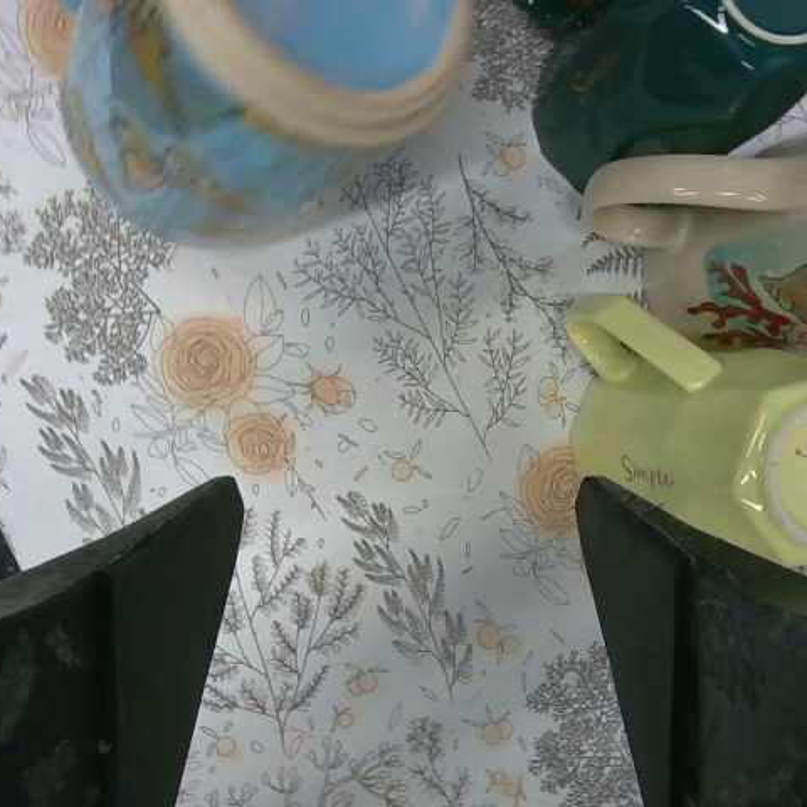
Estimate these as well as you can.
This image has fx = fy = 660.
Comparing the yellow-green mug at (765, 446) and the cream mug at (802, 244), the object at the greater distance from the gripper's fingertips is the cream mug.
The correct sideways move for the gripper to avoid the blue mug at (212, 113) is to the right.
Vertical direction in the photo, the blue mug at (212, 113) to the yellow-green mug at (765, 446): down.
